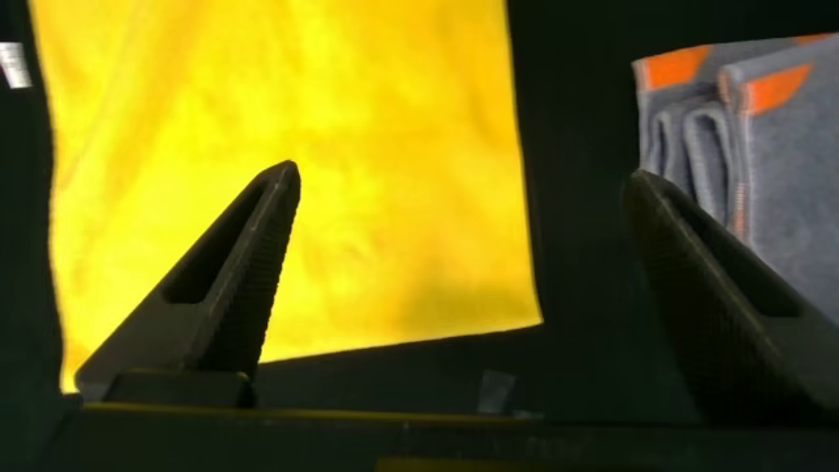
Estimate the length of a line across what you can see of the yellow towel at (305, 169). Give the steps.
Actual size ≈ 27.8 cm
Edges: (51, 195), (519, 149)
Apparent size = sqrt((519 - 51)^2 + (195 - 149)^2) = 470 px
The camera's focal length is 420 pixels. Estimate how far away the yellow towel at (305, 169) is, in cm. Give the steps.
Depth = focal length * actual size / apparent size = 420 * 27.8 / 470 = 24.8 cm
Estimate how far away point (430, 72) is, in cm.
26.0
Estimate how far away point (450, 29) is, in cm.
26.1
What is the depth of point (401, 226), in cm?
25.8
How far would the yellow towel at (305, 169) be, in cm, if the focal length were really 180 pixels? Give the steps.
Depth = focal length * actual size / apparent size = 180 * 27.8 / 470 = 10.6 cm
